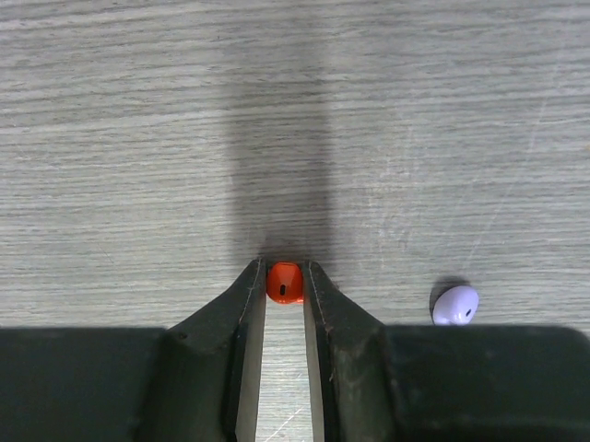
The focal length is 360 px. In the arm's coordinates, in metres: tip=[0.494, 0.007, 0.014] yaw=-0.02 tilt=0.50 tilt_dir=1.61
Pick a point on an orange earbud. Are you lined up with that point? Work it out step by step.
Orange earbud: pixel (286, 276)
Spot straight below the gripper: (284, 268)
Gap right in the picture ≈ 0.001 m
Gap up in the picture ≈ 0.001 m
Picture right, in the arm's axes = (cos(yaw), sin(yaw)) = (cos(-0.02), sin(-0.02)) = (1.000, -0.020)
Picture up, in the arm's axes = (-sin(yaw), cos(yaw)) = (0.020, 1.000)
Move = gap right × picture right + gap up × picture up = 0.001 × (1.000, -0.020) + 0.001 × (0.020, 1.000) = (0.001, 0.001) m
Target = tip + move = (0.494, 0.007) + (0.001, 0.001) = (0.495, 0.008) m
Length of the move = √(0.001² + 0.001²) = 0.001 m
Lined up (within 0.02 m)? 0.001 < 0.02, so yes
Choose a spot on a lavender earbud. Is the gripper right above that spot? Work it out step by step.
Lavender earbud: pixel (455, 308)
Spot straight below the gripper: (284, 268)
Gap right in the picture ≈ 0.069 m
Gap up in the picture ≈ -0.013 m
Picture right, in the arm's axes = (cos(yaw), sin(yaw)) = (cos(-0.02), sin(-0.02)) = (1.000, -0.020)
Picture up, in the arm's axes = (-sin(yaw), cos(yaw)) = (0.020, 1.000)
Move = gap right × picture right + gap up × picture up = 0.069 × (1.000, -0.020) + (-0.013) × (0.020, 1.000) = (0.069, -0.014) m
Target = tip + move = (0.494, 0.007) + (0.069, -0.014) = (0.563, -0.007) m
Length of the move = √(0.069² + (-0.014)²) = 0.070 m
Lined up (within 0.02 m)? 0.070 ≥ 0.02, so no
